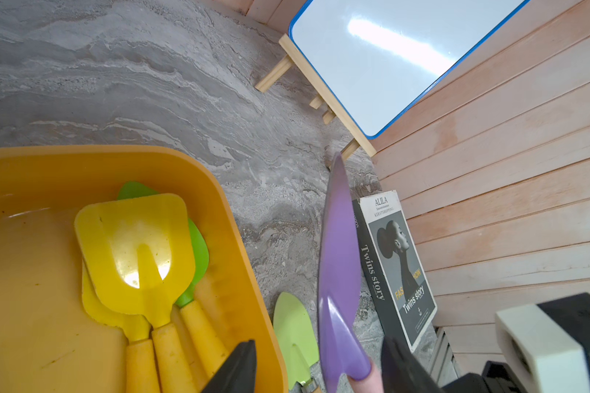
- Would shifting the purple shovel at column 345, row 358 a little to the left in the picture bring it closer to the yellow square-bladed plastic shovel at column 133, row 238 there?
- Yes.
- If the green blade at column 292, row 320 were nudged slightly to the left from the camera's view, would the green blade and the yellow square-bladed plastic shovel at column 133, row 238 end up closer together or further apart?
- Closer together.
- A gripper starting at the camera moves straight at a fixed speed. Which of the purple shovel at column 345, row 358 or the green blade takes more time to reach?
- The green blade.
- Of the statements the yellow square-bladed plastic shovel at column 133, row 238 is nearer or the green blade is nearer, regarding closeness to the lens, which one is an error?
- The green blade is nearer.
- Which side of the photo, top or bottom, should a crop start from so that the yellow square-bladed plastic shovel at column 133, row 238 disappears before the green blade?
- Top.
